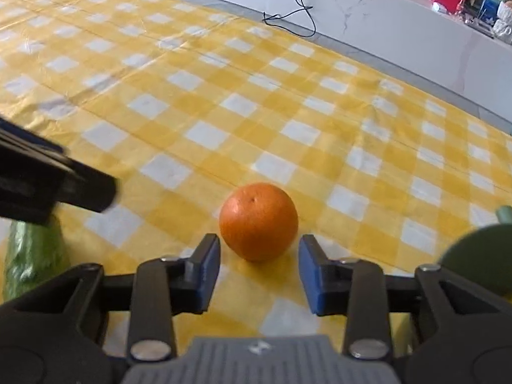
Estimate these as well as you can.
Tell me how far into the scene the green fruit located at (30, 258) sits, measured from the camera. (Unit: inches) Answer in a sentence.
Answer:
The green fruit located at (30, 258) appears at a camera distance of 6.0 inches.
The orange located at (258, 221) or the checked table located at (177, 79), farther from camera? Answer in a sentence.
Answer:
In this photo, of the orange located at (258, 221) and the checked table located at (177, 79), the more distant one is the checked table.
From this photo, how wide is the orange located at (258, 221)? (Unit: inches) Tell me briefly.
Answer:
The orange located at (258, 221) is roughly 1.8 inches across.
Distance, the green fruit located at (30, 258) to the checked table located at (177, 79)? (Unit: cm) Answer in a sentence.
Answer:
Taking depth into account, the green fruit located at (30, 258) and the checked table located at (177, 79) are 24.8 centimeters apart.
